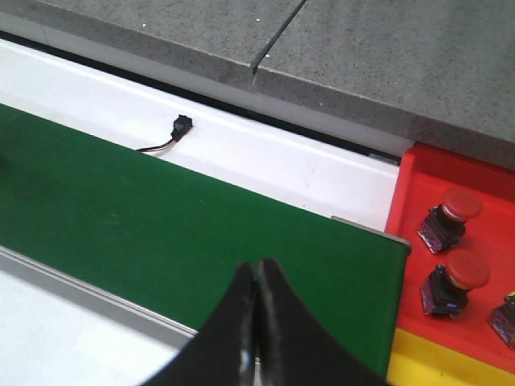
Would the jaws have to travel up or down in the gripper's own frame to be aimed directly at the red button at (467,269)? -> down
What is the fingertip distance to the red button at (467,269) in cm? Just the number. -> 29.7
